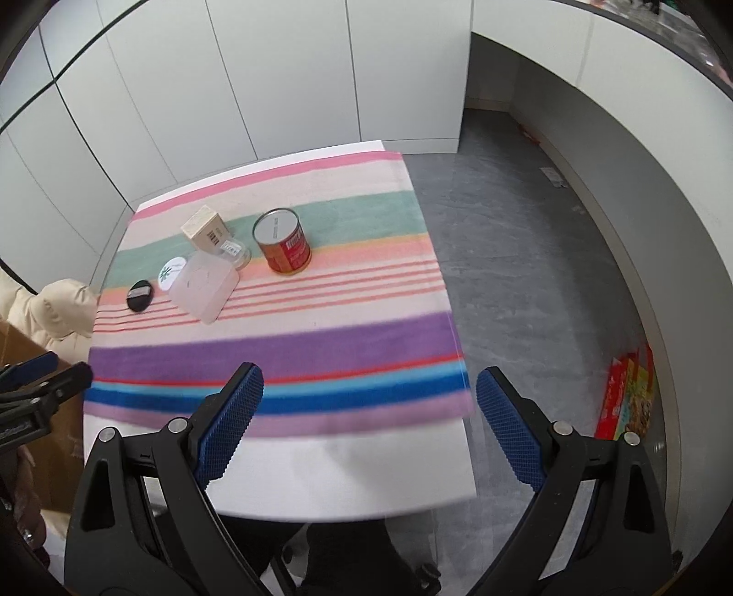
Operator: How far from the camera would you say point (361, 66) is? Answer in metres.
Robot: 0.791 m.
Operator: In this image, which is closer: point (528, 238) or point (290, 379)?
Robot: Point (290, 379).
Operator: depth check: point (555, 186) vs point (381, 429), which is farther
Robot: Point (555, 186).
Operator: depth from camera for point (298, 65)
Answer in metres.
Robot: 0.757 m.
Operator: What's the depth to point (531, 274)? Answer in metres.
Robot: 0.822 m.
